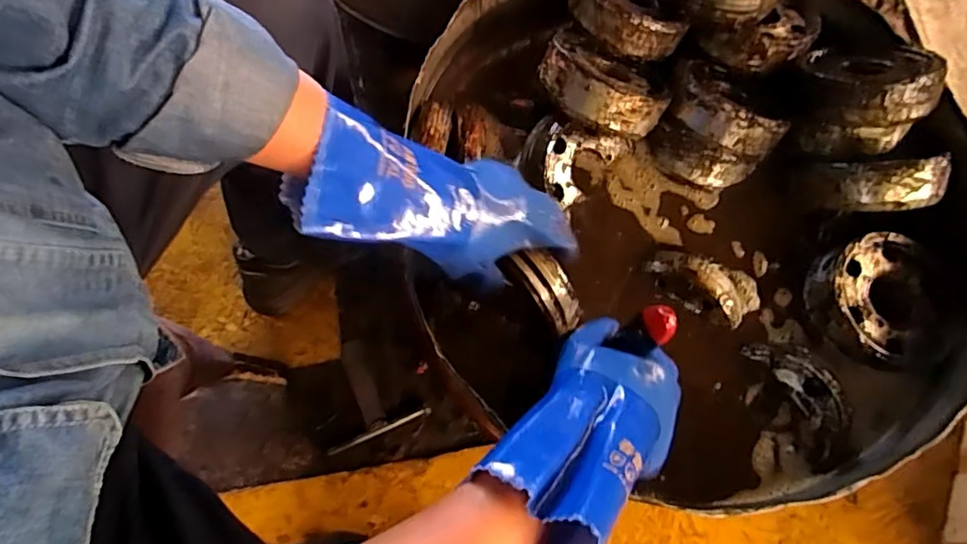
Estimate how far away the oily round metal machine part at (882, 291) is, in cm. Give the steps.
Edges: (803, 300), (956, 300)
True size ~ 13.8 cm
Size in pixels = 956 - 803 = 153 px
Focal length ~ 570 px
Depth = focal length * true size / size in pixels = 570 * 13.8 / 153 = 51.4 cm
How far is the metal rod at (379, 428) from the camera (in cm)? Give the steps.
Edges: (326, 453), (430, 408)
True size ~ 14.9 cm
Size in pixels = sqrt((430 - 326)**2 + (453 - 408)**2) = 113 px
Depth = focal length * true size / size in pixels = 570 * 14.9 / 113 = 75.2 cm
